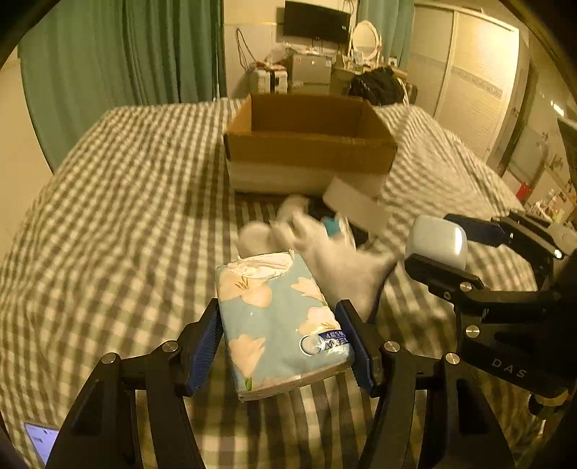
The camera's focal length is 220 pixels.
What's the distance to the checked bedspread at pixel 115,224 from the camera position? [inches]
7.8
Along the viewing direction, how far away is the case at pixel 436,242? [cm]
11.7
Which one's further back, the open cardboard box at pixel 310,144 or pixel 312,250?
open cardboard box at pixel 310,144
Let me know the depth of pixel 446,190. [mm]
251
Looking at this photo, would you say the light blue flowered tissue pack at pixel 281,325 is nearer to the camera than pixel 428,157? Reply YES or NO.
YES
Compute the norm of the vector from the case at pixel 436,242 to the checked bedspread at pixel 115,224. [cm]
29.6
